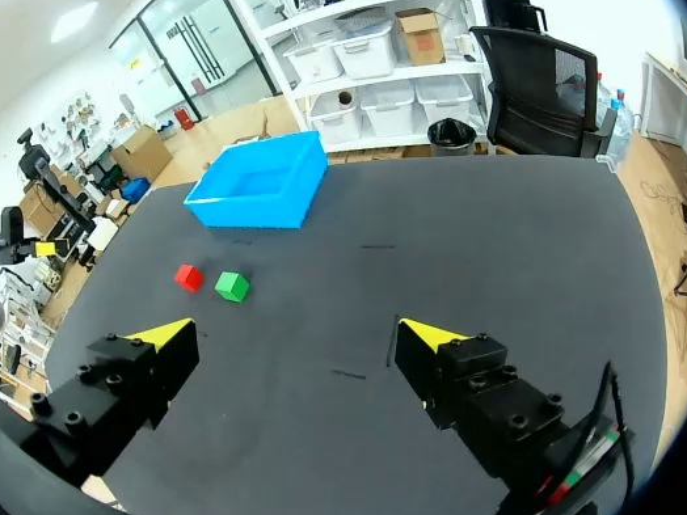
what depth is point (96, 140) at
Use m.
Answer:
2.873 m.
Depth reading at point (316, 201)? Use m.
Answer:
0.434 m.
Straight-line distance, point (521, 228) to point (316, 201)? Use m.
Answer:
0.307 m.
Quick check: how far is point (96, 140) from point (346, 134)? Use m.
Answer:
4.395 m.
How far does point (367, 459) lie from the point of view of this shot? Use m.
Answer:
0.206 m.
What's the depth of point (433, 57) in this frame? Use m.
Answer:
1.021 m.
